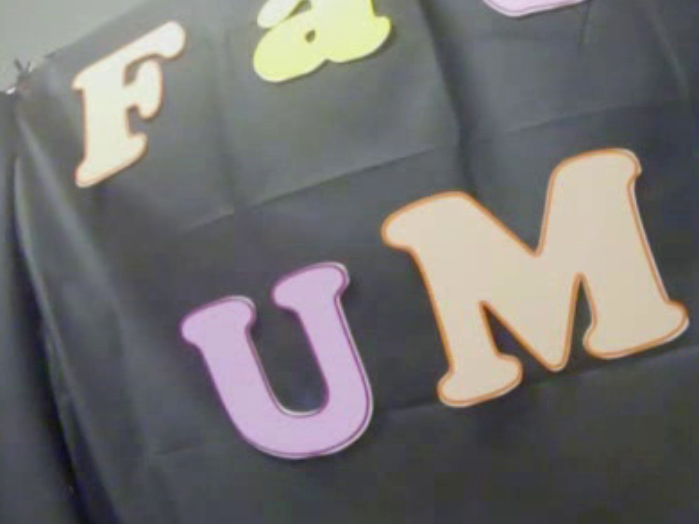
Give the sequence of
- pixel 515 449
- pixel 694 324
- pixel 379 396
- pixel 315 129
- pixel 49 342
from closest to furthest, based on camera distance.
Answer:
pixel 694 324 < pixel 515 449 < pixel 379 396 < pixel 315 129 < pixel 49 342

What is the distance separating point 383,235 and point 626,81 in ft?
1.40

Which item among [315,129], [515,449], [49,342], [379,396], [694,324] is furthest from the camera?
[49,342]

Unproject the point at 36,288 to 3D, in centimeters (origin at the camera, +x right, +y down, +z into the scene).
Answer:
(-58.8, 1.9, 98.9)

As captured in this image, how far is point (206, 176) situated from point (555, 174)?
52.8 centimetres

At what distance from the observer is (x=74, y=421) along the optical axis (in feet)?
3.08

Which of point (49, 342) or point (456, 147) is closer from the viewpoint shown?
point (456, 147)

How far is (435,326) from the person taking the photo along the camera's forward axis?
0.78 meters

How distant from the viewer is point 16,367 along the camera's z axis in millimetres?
922

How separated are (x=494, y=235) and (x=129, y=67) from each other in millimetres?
792

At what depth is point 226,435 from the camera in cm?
86.8

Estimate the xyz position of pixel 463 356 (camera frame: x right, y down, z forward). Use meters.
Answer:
(0.152, 0.144, 0.764)

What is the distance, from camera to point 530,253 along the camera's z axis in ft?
2.47

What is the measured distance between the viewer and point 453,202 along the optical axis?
0.79 meters

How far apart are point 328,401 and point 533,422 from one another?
294mm

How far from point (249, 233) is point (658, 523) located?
0.78 m

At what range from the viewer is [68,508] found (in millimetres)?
874

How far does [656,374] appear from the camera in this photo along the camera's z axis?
683mm

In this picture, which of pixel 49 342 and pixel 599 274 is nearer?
pixel 599 274

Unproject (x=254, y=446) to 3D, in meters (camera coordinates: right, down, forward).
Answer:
(-0.154, 0.313, 0.852)

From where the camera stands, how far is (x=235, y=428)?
34.03 inches

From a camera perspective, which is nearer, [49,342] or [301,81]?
[301,81]

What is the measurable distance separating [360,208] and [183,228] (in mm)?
297
